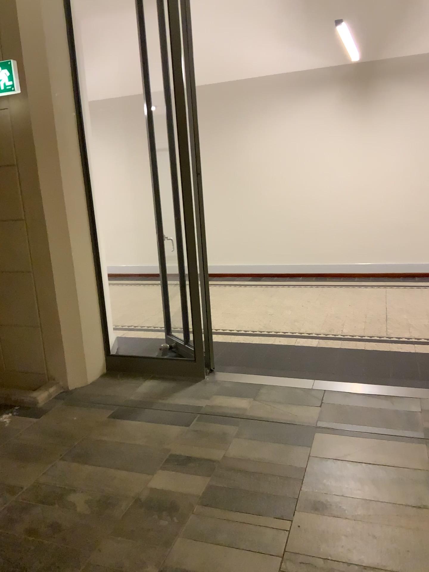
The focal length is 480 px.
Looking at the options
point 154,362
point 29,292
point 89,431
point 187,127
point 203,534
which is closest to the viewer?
point 203,534

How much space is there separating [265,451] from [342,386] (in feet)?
3.26

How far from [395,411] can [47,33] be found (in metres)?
3.40

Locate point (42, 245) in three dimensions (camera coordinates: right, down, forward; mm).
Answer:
(-1244, -247, 3463)

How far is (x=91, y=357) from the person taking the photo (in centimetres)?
379

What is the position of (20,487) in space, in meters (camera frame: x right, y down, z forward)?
(-0.99, 1.07, 2.44)

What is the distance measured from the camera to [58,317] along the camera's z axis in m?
3.57

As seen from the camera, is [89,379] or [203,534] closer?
[203,534]

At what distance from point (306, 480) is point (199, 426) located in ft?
2.67

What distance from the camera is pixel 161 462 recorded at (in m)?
2.60

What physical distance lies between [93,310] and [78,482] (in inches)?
62.0

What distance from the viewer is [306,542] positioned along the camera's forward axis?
195cm

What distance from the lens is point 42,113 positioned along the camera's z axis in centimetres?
331

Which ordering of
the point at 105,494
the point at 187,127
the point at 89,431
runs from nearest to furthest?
the point at 105,494, the point at 89,431, the point at 187,127

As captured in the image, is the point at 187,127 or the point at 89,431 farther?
the point at 187,127

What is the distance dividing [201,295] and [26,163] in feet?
5.19

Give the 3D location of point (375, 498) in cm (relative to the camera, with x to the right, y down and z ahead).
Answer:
(75, 101, 219)

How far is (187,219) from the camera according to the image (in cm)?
347

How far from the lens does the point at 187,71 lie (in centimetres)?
339

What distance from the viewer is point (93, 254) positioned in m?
3.79

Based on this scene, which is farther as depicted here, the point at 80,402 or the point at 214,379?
the point at 214,379

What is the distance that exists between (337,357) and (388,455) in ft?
4.73

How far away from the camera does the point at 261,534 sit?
2.01m
